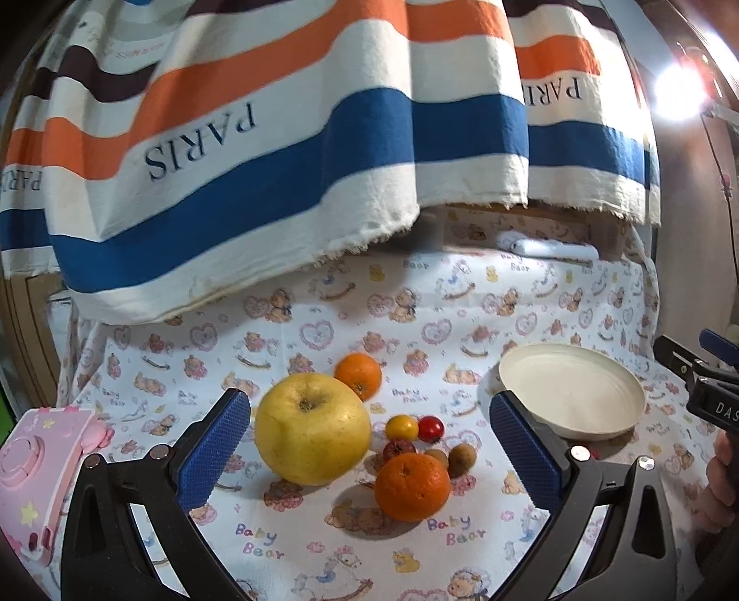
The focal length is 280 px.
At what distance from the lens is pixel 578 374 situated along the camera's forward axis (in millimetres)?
290

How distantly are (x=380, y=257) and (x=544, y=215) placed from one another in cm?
36.0

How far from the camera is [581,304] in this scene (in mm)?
337

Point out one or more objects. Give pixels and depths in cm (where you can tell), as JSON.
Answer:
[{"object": "empty cream plate", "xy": [573, 398], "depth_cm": 24.9}, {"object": "big yellow apple", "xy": [313, 437], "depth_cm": 16.1}, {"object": "red tomato", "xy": [431, 429], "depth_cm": 22.6}, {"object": "yellow tomato", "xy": [401, 426], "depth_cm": 22.2}, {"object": "pink toy", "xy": [33, 472]}]

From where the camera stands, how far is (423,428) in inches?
8.99

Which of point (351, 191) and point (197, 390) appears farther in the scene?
point (197, 390)

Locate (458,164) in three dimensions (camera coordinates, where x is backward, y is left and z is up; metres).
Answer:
(-0.240, -0.088, 0.139)

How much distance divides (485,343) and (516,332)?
0.049 meters

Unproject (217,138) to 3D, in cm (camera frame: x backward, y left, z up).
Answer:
(-20.5, 14.2, 16.1)

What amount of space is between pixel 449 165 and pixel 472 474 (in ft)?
0.914

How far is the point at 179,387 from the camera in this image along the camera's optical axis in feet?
0.946

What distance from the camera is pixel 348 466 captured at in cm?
17.3

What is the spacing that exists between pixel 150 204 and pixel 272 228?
0.138 metres

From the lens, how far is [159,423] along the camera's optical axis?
0.768 ft

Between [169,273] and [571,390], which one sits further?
[571,390]

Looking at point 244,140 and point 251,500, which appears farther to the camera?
point 244,140

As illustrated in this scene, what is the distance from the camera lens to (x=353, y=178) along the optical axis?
18.1cm

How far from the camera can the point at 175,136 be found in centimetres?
18.9
